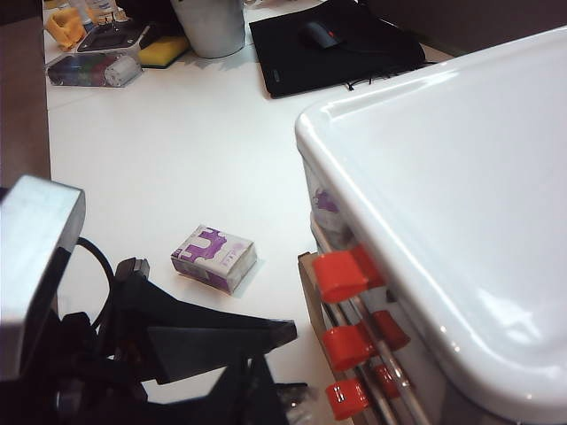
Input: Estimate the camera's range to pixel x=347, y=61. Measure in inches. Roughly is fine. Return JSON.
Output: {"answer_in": 29}
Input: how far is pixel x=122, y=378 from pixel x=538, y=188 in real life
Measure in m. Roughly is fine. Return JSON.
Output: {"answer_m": 0.20}
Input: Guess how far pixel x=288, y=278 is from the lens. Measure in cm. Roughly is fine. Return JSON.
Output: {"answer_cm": 42}
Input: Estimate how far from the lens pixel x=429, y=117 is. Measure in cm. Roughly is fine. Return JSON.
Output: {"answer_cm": 16}
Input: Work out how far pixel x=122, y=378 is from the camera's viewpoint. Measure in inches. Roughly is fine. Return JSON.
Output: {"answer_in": 8}
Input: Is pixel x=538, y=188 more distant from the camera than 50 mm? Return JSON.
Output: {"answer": true}
